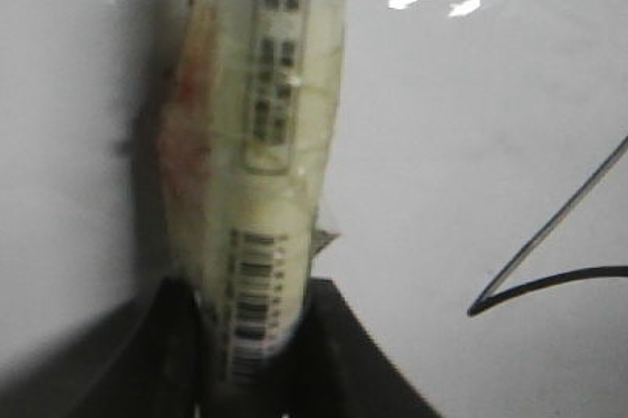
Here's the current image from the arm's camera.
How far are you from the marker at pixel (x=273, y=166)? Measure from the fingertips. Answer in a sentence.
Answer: From the fingertips, the distance to the marker at pixel (x=273, y=166) comes to 4cm.
